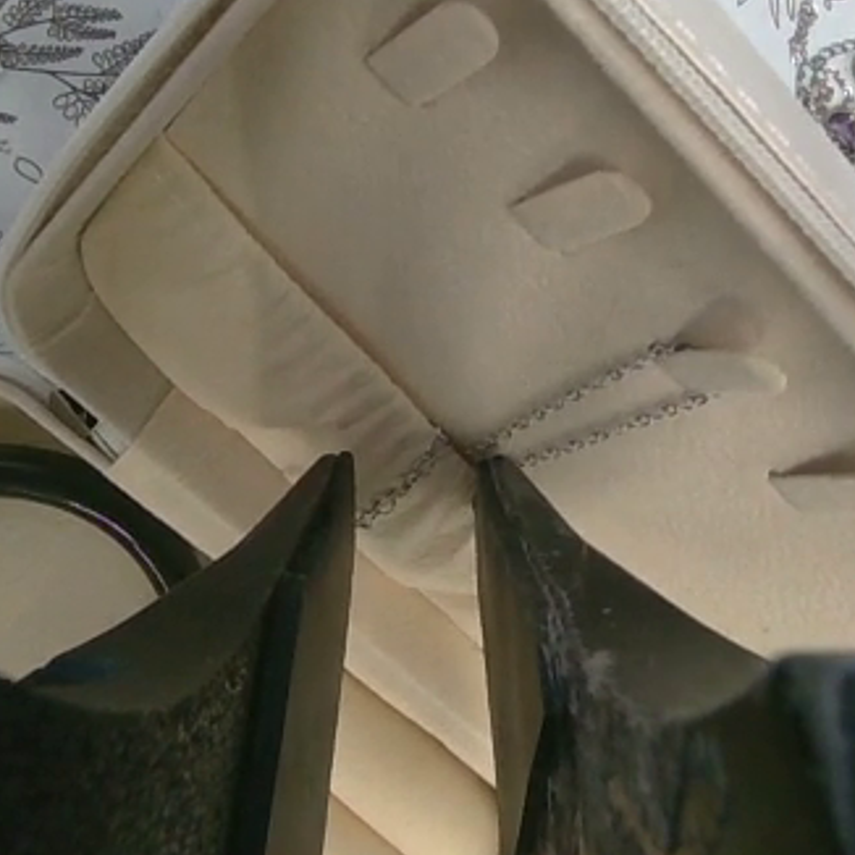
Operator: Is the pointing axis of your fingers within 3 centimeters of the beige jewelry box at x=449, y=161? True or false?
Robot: False
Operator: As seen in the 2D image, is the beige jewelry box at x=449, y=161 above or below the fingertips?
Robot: Above
